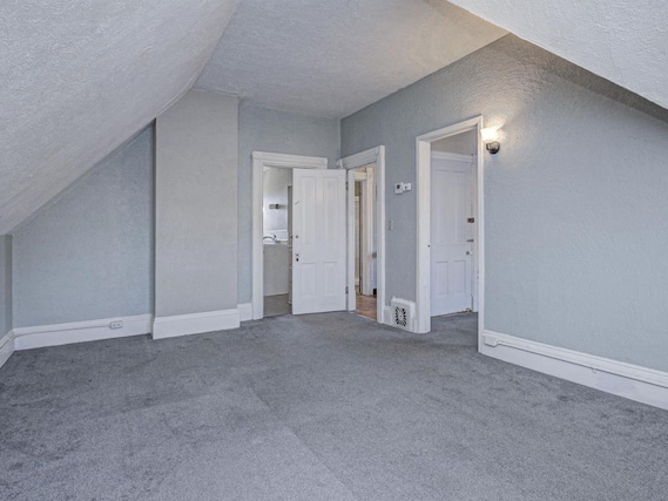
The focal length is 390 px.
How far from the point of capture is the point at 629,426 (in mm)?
2131

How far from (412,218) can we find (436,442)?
8.79 ft

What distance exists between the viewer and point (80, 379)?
2.98m

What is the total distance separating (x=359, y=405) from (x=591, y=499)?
4.11 feet

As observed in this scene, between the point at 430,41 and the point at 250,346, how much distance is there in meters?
3.22

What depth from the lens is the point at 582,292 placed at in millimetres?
2750

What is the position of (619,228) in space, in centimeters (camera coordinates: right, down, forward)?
(190, -15, 255)

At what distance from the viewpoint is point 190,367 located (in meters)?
3.22

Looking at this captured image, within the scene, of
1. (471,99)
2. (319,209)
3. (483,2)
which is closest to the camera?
(483,2)

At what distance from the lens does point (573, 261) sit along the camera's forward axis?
111 inches

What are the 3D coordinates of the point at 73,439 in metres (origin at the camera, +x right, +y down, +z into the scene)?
(-1.38, 1.00, 2.08)

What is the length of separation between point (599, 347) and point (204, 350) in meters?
3.25

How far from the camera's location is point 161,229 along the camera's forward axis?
13.8ft

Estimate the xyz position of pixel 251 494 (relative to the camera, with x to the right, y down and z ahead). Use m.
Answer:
(-0.34, 1.01, 1.61)

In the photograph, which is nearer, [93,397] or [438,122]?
[93,397]

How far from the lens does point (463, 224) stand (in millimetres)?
5419

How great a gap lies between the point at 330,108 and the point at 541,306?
11.4 ft

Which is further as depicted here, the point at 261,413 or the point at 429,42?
the point at 429,42

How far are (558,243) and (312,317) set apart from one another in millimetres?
3085

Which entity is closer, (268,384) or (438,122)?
(268,384)

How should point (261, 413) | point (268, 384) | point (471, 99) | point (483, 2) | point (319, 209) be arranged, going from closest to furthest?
point (483, 2), point (261, 413), point (268, 384), point (471, 99), point (319, 209)

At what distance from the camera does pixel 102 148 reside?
10.4 feet

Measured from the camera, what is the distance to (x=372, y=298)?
6810 mm
